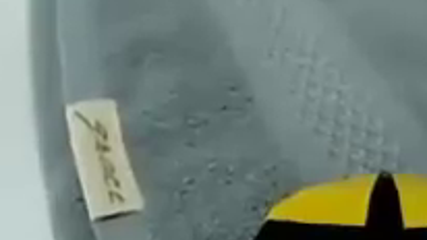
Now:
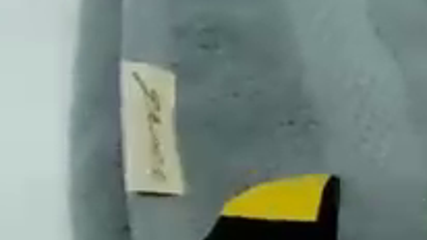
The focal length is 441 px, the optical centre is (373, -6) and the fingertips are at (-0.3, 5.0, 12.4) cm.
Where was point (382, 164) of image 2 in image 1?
[336, 119]
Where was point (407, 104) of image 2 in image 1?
[355, 41]
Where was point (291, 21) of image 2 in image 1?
[215, 10]
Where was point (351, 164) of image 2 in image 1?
[300, 130]
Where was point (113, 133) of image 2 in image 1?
[71, 172]
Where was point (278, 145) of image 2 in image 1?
[218, 134]
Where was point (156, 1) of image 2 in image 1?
[85, 40]
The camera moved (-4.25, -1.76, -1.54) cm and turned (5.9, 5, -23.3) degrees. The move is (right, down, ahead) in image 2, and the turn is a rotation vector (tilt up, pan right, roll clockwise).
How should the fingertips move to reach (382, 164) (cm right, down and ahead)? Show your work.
Same point in image 1: (336, 119)
Lens distortion: large, but it mostly cancels out here
With the camera's turn undone = (336, 119) rotated by (-5.9, -5, 23.3) degrees = (238, 137)
Disparity in x = 238 − 382 = -144 px
Pixels from centre = 238 − 373 = -135 px
Depth = (focal length × move right − pixels from centre × move ahead) ÷ disparity = (441 × (-4.25) − (-135) × (-1.54)) ÷ (-144) = (-1874.25 − 207.9) ÷ (-144) = -2082.15 ÷ (-144) = 14.5 cm
Right of the camera ≈ 0.3 cm
Down from the camera ≈ 5.9 cm
Offset = (right, down, depth) − fingertips = (0.3, 5.9, 14.5) − (-0.3, 5.0, 12.4) = (0.6, 0.9, 2.1) cm
Between the fingers? no
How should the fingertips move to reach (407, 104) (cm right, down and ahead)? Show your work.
Same point in image 1: (355, 41)
Lens distortion: small
With the camera's turn undone = (355, 41) rotated by (-5.9, -5, 23.3) degrees = (290, 68)
Disparity in x = 290 − 407 = -117 px
Pixels from centre = 290 − 373 = -83 px
Depth = (focal length × move right − pixels from centre × move ahead) ÷ disparity = (441 × (-4.25) − (-83) × (-1.54)) ÷ (-117) = (-1874.25 − 127.82) ÷ (-117) = -2002.07 ÷ (-117) = 17.1 cm
Right of the camera ≈ 1.4 cm
Down from the camera ≈ 4.4 cm
Offset = (right, down, depth) − fingertips = (1.4, 4.4, 17.1) − (-0.3, 5.0, 12.4) = (1.7, -0.6, 4.7) cm
Between the fingers? no
